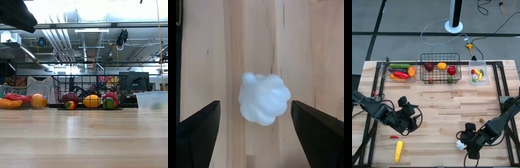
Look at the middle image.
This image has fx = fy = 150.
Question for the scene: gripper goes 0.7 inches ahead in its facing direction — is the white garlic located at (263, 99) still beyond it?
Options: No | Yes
Yes
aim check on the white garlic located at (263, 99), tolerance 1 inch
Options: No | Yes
Yes
